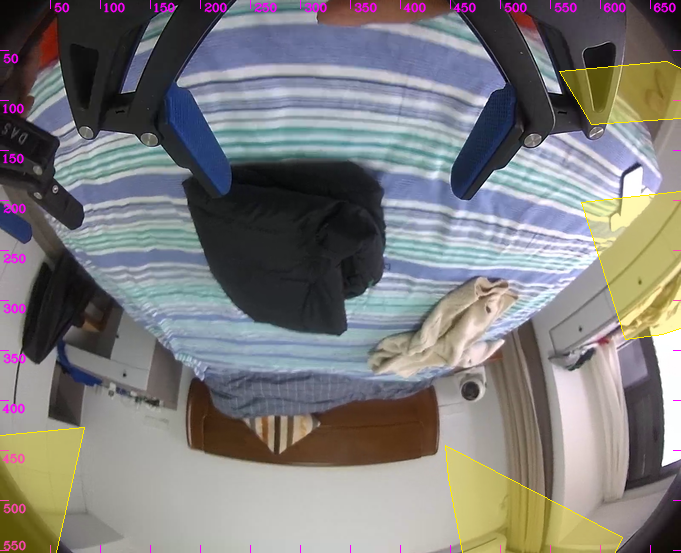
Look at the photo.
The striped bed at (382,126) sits twenty-nine centimetres from the camera.
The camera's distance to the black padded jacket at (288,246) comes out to twenty-nine centimetres.
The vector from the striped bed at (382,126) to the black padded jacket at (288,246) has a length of nineteen centimetres.
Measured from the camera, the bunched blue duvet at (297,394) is one hundred forty-two centimetres away.
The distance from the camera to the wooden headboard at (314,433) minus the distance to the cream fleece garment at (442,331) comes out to seventy-seven centimetres.
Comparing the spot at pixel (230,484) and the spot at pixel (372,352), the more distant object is the spot at pixel (230,484).
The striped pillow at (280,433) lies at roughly one hundred forty-five centimetres from the camera.
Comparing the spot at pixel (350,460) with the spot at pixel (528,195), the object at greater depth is the spot at pixel (350,460).
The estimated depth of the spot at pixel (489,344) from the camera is one hundred five centimetres.
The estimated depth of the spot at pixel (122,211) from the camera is thirty-nine centimetres.
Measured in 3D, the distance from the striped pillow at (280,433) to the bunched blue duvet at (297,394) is thirty-five centimetres.
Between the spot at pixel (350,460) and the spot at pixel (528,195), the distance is one hundred eighty-one centimetres.
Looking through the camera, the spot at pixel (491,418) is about one hundred seventy-five centimetres away.
